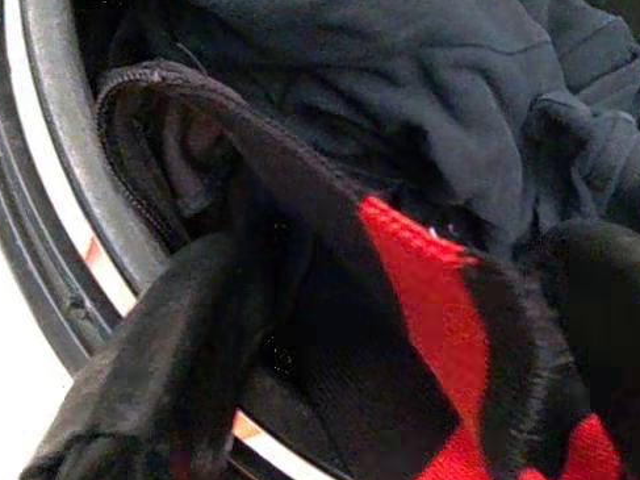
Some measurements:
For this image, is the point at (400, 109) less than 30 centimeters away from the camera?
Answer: yes
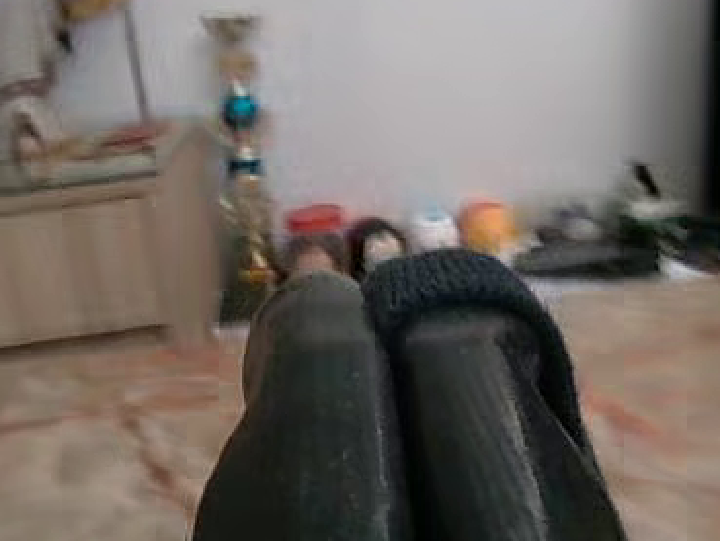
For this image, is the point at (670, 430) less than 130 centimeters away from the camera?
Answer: yes
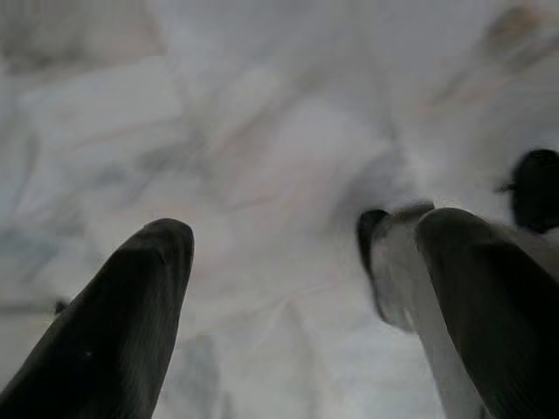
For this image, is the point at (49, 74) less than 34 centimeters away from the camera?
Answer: no
